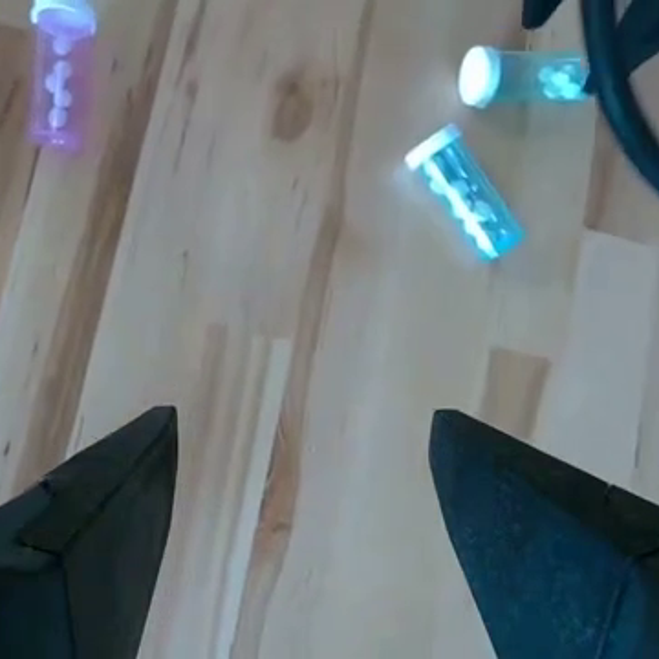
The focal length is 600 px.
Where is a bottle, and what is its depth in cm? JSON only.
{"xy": [64, 55], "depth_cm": 27.3}
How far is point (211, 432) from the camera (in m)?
0.265
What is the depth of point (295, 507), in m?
0.265
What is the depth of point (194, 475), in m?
0.262
